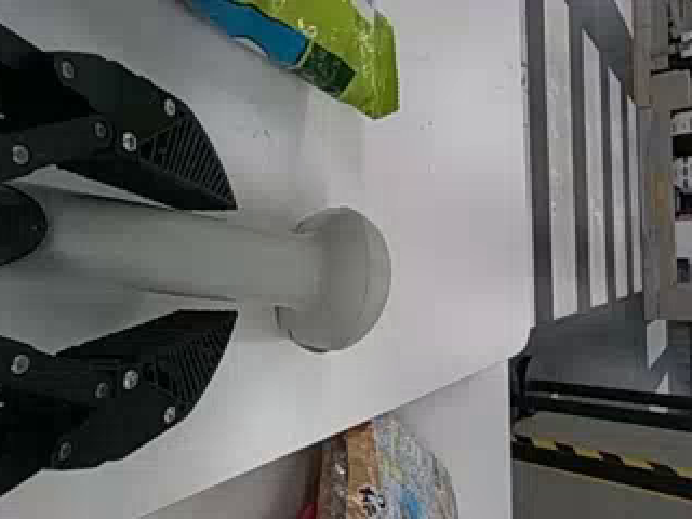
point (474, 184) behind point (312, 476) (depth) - 11.4 cm
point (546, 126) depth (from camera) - 284.9 cm
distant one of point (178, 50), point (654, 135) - point (654, 135)
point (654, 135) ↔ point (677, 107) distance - 52.4 cm
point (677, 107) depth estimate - 545.7 cm
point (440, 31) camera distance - 39.8 cm
